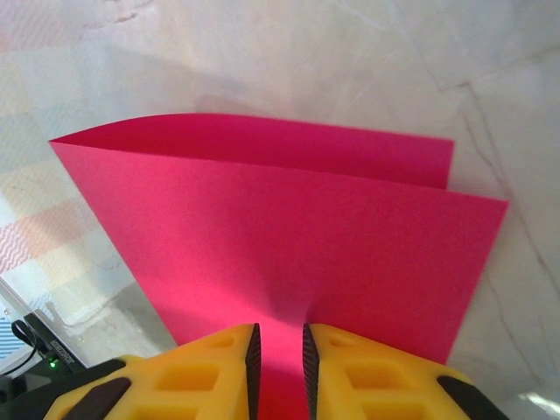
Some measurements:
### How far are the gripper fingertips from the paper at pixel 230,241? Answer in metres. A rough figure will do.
0.03 m.

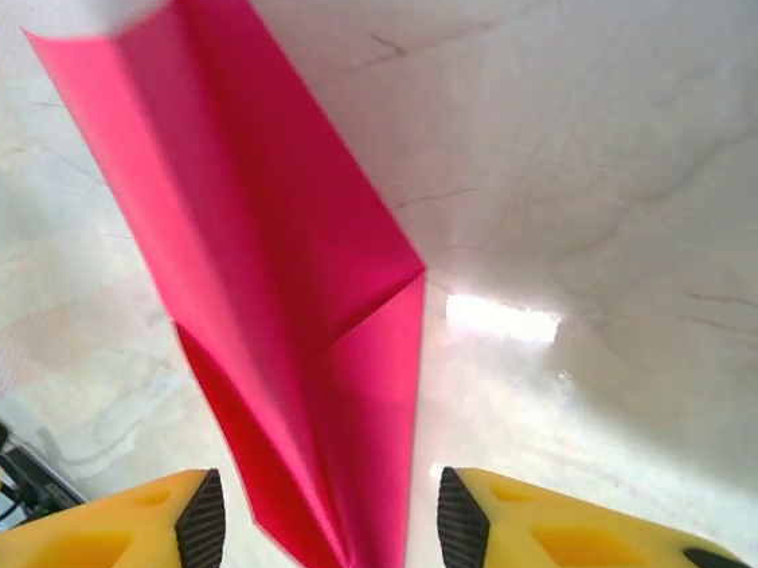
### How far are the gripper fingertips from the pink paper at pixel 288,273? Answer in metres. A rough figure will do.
0.05 m.

